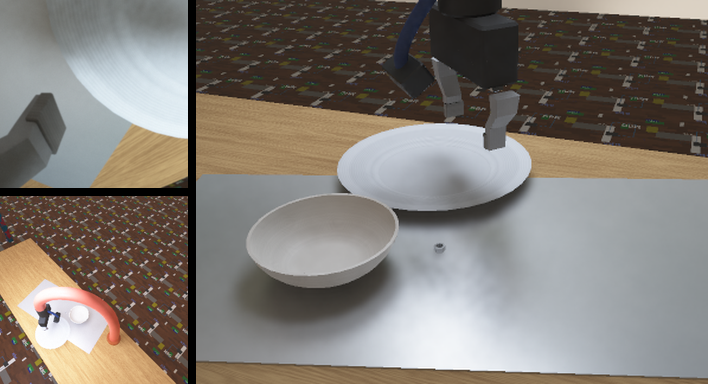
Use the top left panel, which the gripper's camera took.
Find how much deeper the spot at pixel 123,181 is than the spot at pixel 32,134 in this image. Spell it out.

Nineteen centimetres

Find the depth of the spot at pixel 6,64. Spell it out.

Eighteen centimetres

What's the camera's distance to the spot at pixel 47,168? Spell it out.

Twenty-nine centimetres

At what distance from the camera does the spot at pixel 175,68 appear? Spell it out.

Fourteen centimetres

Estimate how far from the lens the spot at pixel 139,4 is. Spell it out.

Twelve centimetres

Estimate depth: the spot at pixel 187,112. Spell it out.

Fifteen centimetres

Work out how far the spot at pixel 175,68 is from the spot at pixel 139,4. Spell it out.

Five centimetres

